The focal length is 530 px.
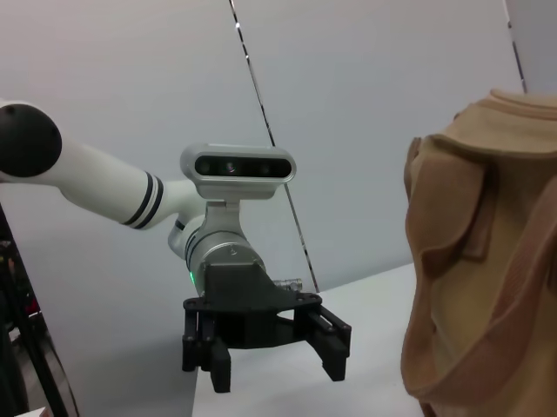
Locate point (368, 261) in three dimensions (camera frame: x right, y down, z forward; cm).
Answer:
(13.6, 8.3, 85.1)

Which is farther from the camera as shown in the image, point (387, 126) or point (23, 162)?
point (387, 126)

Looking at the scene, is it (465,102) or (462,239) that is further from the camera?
(465,102)

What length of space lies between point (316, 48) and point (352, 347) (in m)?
0.457

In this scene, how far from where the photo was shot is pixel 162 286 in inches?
31.64

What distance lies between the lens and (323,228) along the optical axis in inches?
33.14

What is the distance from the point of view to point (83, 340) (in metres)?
0.797

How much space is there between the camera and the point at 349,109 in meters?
0.823

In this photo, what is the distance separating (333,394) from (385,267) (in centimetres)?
37.4

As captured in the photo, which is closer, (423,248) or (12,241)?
(423,248)

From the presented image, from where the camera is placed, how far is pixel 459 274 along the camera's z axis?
12.61 inches

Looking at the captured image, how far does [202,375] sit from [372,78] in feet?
1.646

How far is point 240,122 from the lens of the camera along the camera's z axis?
0.810 m

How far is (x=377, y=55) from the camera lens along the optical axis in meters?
0.817

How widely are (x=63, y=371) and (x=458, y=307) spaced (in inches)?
26.34

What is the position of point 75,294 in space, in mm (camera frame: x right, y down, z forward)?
(-310, 125, 788)

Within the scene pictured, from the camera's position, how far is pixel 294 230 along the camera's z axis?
0.839 metres

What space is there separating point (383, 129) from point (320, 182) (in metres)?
0.129

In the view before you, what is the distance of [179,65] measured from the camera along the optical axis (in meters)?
0.792

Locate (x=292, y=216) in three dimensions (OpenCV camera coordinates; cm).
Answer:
(1.3, 1.1, 83.6)

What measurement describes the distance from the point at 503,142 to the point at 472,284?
8.4cm

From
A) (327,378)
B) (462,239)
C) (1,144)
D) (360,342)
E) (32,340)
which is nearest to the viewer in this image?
(462,239)

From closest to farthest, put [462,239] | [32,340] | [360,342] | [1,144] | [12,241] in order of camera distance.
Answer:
[462,239] → [1,144] → [360,342] → [12,241] → [32,340]
